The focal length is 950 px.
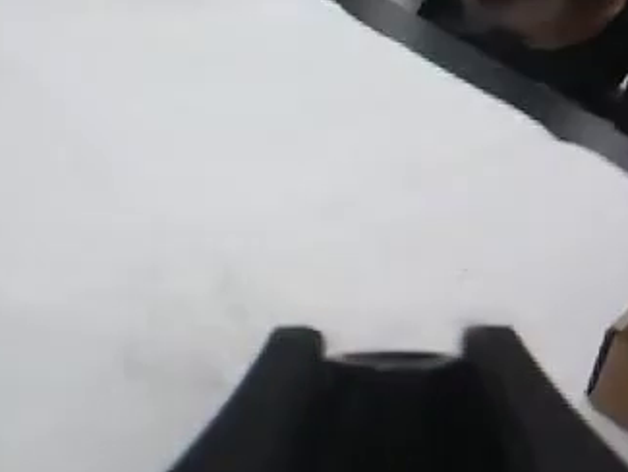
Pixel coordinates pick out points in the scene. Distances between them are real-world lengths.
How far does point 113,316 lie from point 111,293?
0.62 inches

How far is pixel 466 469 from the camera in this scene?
4.02 inches

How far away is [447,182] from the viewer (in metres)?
0.575

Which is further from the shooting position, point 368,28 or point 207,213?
point 368,28

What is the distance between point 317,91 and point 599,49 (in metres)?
1.105

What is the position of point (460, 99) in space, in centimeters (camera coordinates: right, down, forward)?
(10.6, -9.8, 67.6)

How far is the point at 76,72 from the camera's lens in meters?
0.617

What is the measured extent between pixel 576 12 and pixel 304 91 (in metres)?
1.060

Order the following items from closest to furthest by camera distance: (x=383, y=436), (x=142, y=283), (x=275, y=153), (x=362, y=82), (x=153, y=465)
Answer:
1. (x=383, y=436)
2. (x=153, y=465)
3. (x=142, y=283)
4. (x=275, y=153)
5. (x=362, y=82)

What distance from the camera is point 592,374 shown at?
17.07 inches

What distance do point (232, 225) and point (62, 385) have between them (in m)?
0.138

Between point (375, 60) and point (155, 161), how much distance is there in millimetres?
230

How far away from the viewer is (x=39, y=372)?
402 mm

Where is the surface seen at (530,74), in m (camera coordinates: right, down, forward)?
(0.386, -0.287, 1.650)

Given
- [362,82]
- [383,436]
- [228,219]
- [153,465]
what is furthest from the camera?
[362,82]

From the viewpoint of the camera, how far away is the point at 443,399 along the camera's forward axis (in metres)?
0.100

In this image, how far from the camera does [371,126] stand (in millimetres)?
619

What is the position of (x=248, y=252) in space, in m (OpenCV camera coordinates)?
(-0.033, 0.008, 0.487)

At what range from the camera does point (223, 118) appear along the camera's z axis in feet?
1.960

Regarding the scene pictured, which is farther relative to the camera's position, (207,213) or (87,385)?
(207,213)

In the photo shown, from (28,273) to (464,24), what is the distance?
129.1 cm

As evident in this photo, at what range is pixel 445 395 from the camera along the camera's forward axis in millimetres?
100

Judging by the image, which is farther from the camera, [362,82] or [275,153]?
[362,82]
